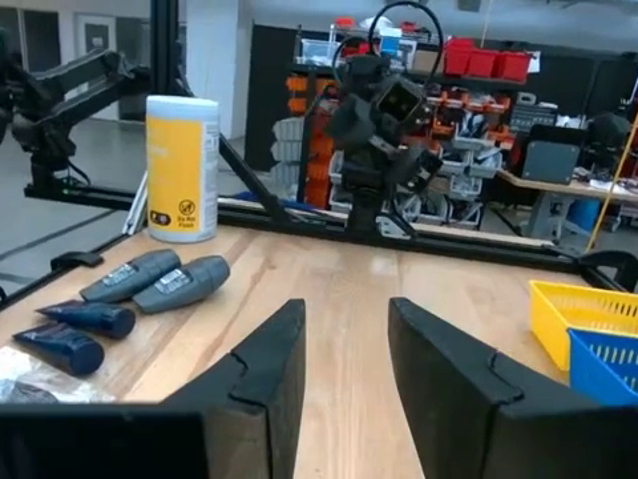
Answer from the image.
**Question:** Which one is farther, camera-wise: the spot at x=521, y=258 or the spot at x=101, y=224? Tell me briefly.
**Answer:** Looks like the spot at x=101, y=224.

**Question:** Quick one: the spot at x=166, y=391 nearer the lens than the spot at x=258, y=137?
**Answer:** Yes

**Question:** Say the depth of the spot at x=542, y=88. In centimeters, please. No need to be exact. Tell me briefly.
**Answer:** 435cm from the camera.

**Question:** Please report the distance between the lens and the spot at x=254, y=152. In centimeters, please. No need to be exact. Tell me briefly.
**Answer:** Close to 457cm.

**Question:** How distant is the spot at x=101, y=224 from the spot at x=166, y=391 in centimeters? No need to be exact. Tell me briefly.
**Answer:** Approximately 309cm.

